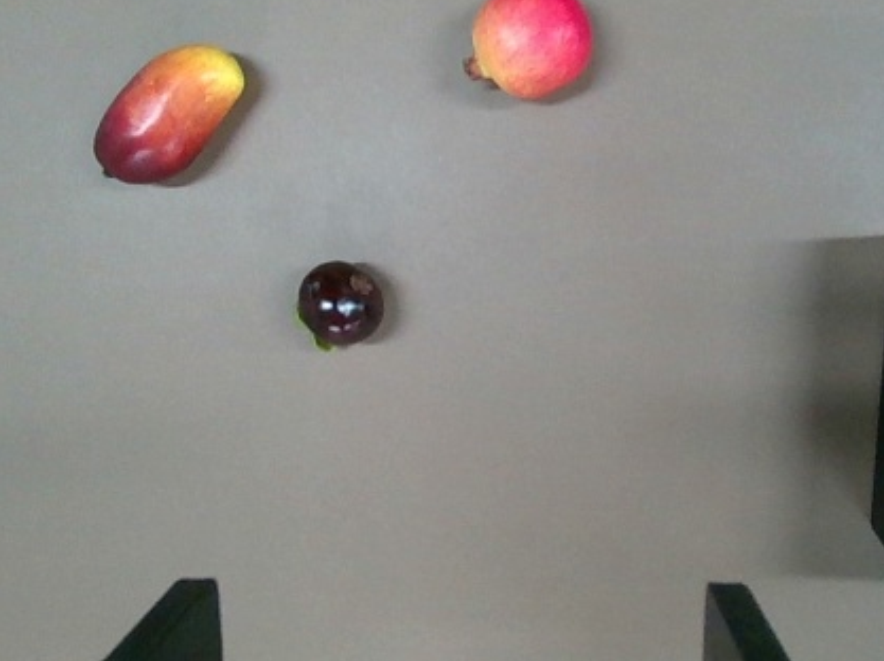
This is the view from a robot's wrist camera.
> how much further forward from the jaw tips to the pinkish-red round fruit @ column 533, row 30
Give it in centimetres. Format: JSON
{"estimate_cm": 37.2}
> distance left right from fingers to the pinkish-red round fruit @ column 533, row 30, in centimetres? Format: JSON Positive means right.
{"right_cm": 2.2}
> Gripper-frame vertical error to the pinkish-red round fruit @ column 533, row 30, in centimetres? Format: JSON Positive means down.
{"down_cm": -20.9}
